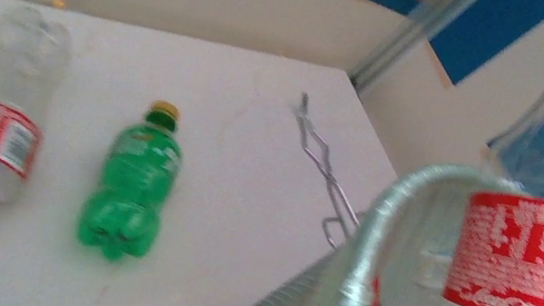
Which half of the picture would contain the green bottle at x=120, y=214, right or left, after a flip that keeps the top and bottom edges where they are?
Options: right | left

right

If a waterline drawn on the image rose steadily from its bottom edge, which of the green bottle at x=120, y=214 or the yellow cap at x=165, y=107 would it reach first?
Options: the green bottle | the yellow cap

the green bottle

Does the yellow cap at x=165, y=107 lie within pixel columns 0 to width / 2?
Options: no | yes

yes

